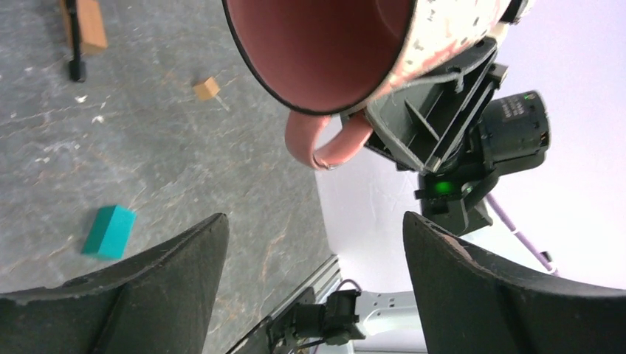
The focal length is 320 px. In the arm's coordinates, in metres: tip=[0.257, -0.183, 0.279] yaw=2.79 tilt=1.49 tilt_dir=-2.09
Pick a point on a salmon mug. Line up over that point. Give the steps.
Salmon mug: at (333, 51)
Spot straight below the gripper: (3, 273)
Offset right in the image ≈ -0.023 m (measured parallel to the ground, though from here the point appears right of the landing spot)
Offset up in the image ≈ 0.076 m
Image right, in the arm's axes = (cos(yaw), sin(yaw)) = (cos(2.79), sin(2.79)) = (-0.939, 0.344)
Image up, in the arm's axes = (-sin(yaw), cos(yaw)) = (-0.344, -0.939)
Move = offset right · image right + offset up · image up = -0.023 · (-0.939, 0.344) + 0.076 · (-0.344, -0.939) = (-0.005, -0.079) m
Target = tip + move = (0.257, -0.183) + (-0.005, -0.079) = (0.252, -0.262) m
Distance to move = √((-0.005)² + (-0.079)²) = 0.079 m
Lined up to begin with (within 0.02 m)? 0.079 ≥ 0.02, so no
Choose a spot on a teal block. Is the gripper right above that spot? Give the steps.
Teal block: at (109, 234)
Spot straight below the gripper: (3, 273)
Offset right in the image ≈ 0.056 m
Offset up in the image ≈ 0.045 m
Image right, in the arm's axes = (cos(yaw), sin(yaw)) = (cos(2.79), sin(2.79)) = (-0.939, 0.344)
Image up, in the arm's axes = (-sin(yaw), cos(yaw)) = (-0.344, -0.939)
Move = offset right · image right + offset up · image up = 0.056 · (-0.939, 0.344) + 0.045 · (-0.344, -0.939) = (-0.068, -0.023) m
Target = tip + move = (0.257, -0.183) + (-0.068, -0.023) = (0.189, -0.206) m
Distance to move = √((-0.068)² + (-0.023)²) = 0.072 m
Lined up (within 0.02 m)? 0.072 ≥ 0.02, so no
